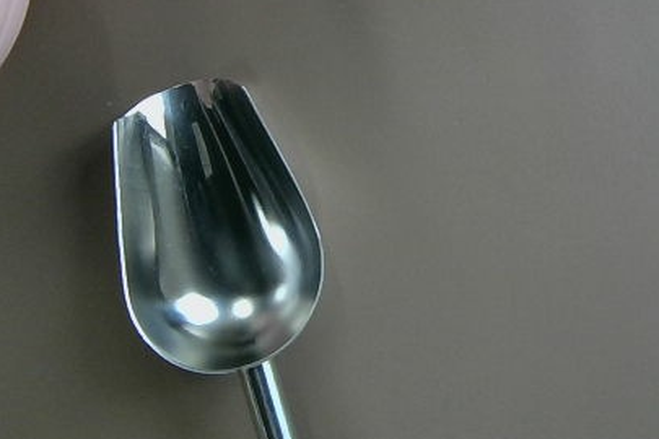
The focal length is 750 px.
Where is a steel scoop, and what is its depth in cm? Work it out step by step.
Pixel: (222, 244)
Edge pixels: (126, 300), (321, 286)
Apparent size = sqrt((321 - 126)^2 + (300 - 286)^2) = 196 px
Real size: about 9.4 cm
Distance from the camera = focal length * real size / apparent size = 750 * 9.4 / 196 = 36.0 cm
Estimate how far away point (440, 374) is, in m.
0.41
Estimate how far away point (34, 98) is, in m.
0.40
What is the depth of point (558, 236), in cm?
42.1
